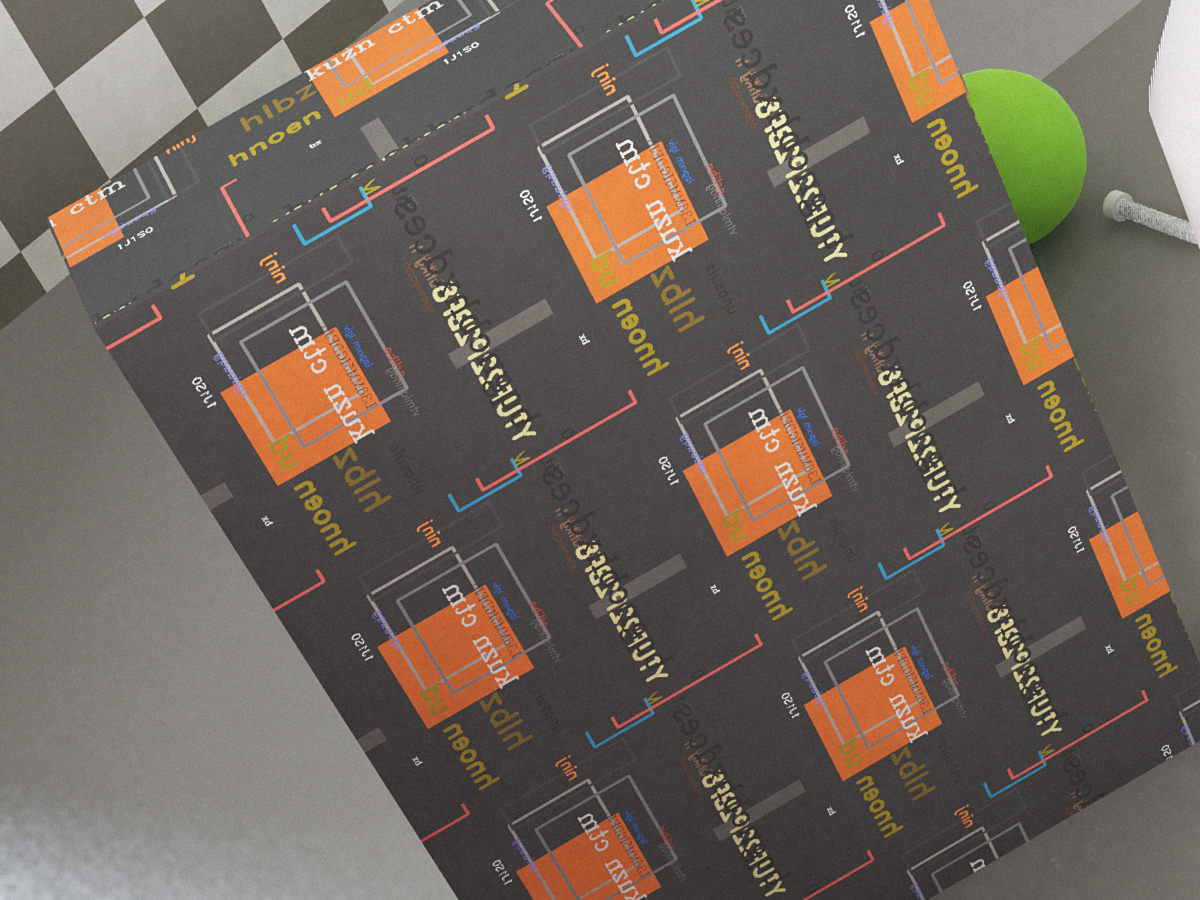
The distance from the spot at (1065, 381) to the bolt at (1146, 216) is 25.5 centimeters.
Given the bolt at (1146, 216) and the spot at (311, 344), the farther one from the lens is the bolt at (1146, 216).
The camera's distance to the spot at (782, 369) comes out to 81.5 centimeters.
